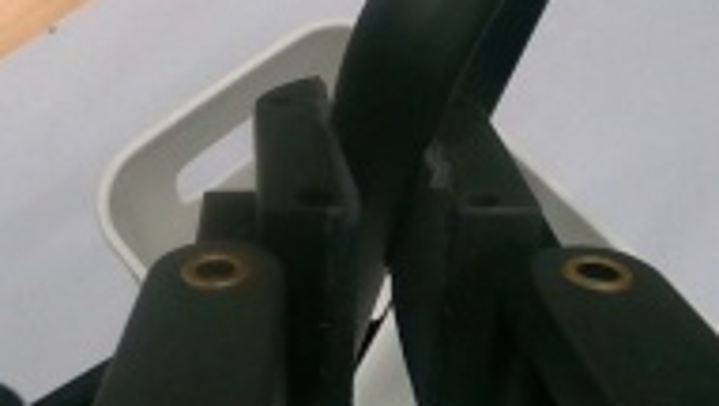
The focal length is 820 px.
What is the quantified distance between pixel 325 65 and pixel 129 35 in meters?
0.134

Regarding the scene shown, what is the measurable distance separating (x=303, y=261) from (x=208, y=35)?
0.274m

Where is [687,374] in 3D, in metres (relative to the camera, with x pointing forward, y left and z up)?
(0.069, -0.027, -0.014)

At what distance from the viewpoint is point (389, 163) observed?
10.0cm

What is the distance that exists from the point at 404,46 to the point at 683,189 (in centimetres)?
26.2

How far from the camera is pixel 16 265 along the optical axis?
290 mm

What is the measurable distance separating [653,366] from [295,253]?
37 millimetres

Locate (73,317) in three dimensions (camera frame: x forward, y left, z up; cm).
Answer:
(28.3, 10.2, -4.1)

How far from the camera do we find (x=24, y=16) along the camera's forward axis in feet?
1.210

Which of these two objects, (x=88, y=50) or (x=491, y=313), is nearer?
(x=491, y=313)

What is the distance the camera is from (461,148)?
0.101 metres

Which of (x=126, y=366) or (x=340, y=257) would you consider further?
(x=340, y=257)

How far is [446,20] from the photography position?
0.092 m

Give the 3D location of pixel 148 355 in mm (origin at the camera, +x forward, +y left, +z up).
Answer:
(69, 18, -13)

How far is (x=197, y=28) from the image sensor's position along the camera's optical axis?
345 millimetres

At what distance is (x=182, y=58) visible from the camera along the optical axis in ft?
1.108

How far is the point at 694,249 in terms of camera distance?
0.314 metres

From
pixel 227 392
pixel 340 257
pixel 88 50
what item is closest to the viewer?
pixel 227 392

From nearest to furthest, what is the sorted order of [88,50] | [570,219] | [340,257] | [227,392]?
1. [227,392]
2. [340,257]
3. [570,219]
4. [88,50]

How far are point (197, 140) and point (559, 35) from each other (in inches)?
7.49

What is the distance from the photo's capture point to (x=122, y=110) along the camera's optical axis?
32.5cm

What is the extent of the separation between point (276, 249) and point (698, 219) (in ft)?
0.886

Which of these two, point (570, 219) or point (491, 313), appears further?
point (570, 219)
